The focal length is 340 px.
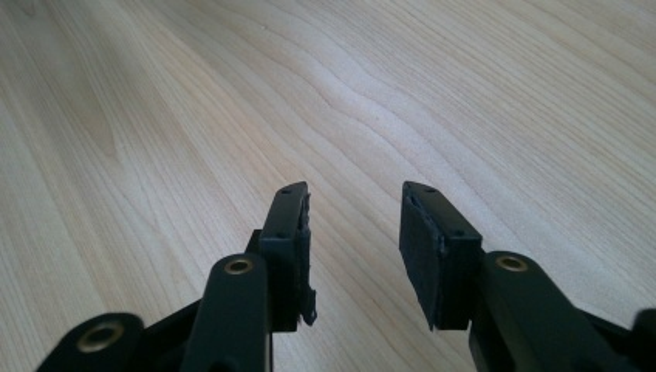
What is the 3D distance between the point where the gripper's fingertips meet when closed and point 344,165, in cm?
5.4

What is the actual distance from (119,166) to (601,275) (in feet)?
0.759

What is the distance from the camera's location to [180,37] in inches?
8.12

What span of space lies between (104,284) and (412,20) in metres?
0.209

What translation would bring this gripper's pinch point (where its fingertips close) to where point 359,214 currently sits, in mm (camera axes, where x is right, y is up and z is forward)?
(6, -7, 43)

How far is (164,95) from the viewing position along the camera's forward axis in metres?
0.193

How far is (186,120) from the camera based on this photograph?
0.185 meters

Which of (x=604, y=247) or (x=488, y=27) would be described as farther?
(x=488, y=27)

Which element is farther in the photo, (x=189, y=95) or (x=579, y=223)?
(x=189, y=95)

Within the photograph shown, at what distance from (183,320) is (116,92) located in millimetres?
184

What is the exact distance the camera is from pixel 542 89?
163 millimetres

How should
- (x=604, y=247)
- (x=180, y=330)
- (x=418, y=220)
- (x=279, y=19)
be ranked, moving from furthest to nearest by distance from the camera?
(x=279, y=19) > (x=604, y=247) > (x=418, y=220) > (x=180, y=330)

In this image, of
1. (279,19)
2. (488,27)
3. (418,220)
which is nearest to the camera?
(418,220)

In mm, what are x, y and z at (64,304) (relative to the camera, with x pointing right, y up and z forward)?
(-125, -57, 159)

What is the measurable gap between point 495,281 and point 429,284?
0.71 inches

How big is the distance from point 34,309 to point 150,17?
0.178 meters

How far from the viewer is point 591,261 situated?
0.136m

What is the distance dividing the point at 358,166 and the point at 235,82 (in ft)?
0.283

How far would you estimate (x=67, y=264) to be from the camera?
16.6 cm

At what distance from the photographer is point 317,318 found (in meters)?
0.143

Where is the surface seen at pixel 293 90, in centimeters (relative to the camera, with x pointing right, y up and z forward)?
(-1.9, 5.1, 18.2)

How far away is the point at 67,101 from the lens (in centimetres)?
20.1

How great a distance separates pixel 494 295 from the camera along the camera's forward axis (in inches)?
2.46

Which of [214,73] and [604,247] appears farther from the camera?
[214,73]

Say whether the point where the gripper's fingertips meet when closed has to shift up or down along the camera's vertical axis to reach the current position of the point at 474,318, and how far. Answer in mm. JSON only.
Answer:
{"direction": "down", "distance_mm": 22}

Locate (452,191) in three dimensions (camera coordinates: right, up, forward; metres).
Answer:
(0.057, -0.003, 0.153)

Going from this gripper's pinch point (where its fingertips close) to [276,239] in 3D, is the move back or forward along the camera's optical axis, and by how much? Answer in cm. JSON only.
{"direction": "back", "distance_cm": 4.0}
